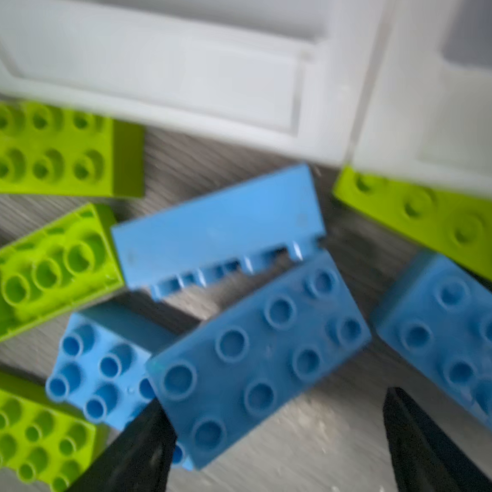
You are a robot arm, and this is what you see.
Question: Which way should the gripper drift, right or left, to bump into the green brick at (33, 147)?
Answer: Left.

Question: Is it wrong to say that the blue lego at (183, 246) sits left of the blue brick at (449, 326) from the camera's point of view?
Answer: No.

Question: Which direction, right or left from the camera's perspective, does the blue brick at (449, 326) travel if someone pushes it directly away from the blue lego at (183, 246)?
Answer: Right.

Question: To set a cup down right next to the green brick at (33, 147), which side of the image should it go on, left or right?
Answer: Left.

